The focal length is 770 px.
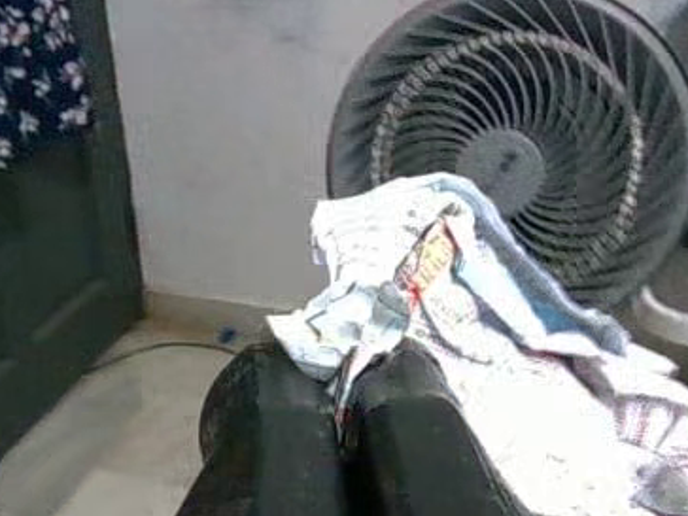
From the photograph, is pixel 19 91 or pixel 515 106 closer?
pixel 515 106

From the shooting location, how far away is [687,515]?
0.388 ft

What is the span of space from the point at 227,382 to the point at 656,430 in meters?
0.080

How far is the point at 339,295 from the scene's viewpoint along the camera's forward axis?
92mm

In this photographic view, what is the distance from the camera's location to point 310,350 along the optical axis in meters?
0.084

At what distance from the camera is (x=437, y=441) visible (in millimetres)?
71

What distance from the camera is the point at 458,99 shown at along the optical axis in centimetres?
56.7

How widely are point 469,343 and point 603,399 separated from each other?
0.027m

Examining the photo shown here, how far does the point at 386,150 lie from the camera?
58.5 centimetres

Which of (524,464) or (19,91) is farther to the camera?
(19,91)

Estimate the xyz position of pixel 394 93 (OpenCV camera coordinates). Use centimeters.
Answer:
(3.5, -11.8, 57.8)

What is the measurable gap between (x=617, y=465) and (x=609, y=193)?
0.461m

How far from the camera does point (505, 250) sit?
0.422ft

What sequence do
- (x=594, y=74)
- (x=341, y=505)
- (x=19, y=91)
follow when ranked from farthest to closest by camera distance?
1. (x=19, y=91)
2. (x=594, y=74)
3. (x=341, y=505)

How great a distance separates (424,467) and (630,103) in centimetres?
53.1

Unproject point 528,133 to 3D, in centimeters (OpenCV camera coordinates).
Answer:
(12.7, -8.6, 56.1)

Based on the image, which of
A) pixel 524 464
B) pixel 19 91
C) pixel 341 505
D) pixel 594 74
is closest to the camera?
pixel 341 505

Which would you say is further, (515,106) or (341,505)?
(515,106)

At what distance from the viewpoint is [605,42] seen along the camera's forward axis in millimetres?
549

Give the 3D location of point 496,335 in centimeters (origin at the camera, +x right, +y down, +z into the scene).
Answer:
(2.4, 1.3, 12.7)

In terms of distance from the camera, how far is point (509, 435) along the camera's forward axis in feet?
0.386

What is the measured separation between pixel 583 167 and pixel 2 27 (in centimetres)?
87.1

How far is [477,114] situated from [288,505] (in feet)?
1.725
